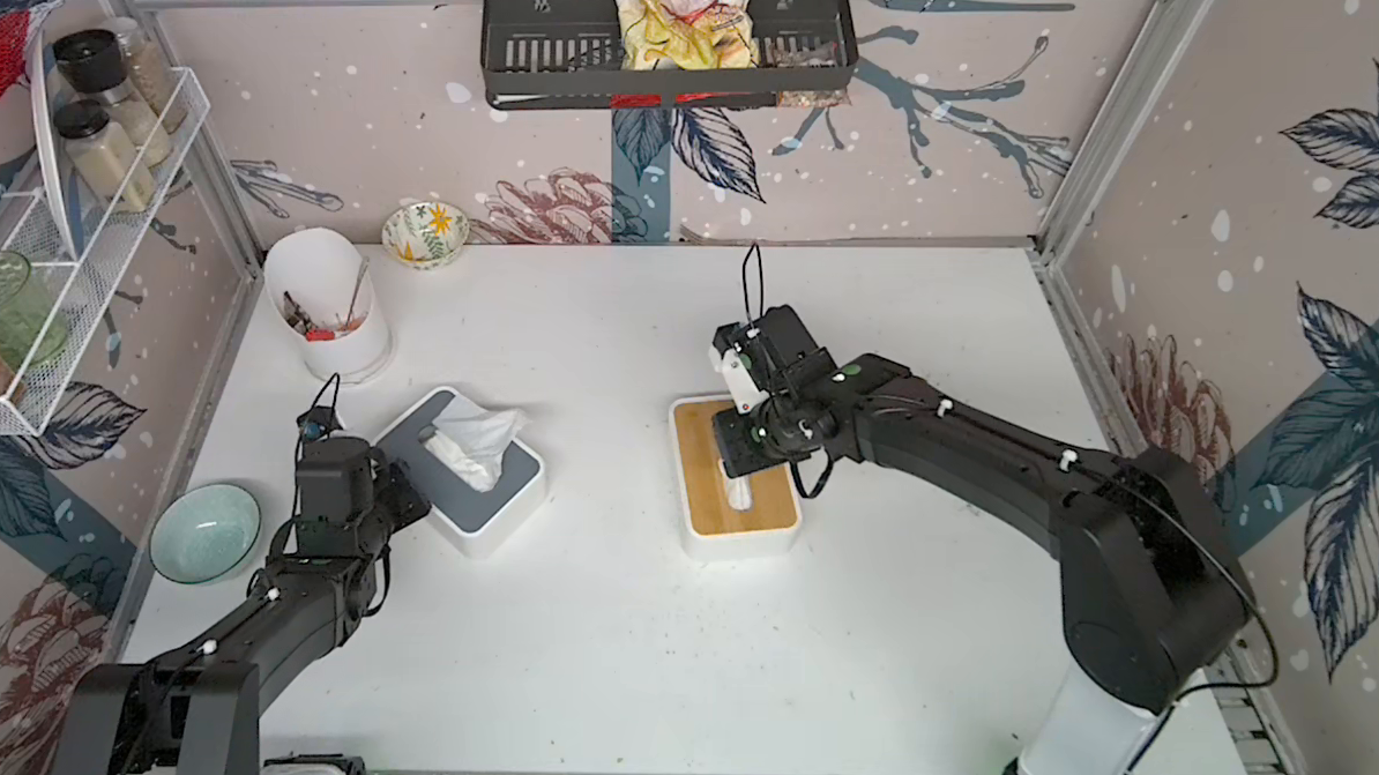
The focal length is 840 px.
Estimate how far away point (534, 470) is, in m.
0.927
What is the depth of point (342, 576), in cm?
65.1
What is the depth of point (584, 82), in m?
0.916
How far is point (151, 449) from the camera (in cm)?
102.2
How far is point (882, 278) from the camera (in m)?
1.190
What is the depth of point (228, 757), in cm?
43.1
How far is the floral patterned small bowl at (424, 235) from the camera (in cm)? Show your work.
Real size: about 12.1 cm
Edge pixels: (381, 235), (467, 235)
Apparent size = 467 - 381 = 86 px
Depth = focal length * real size / apparent size = 840 * 12.1 / 86 = 118.2 cm
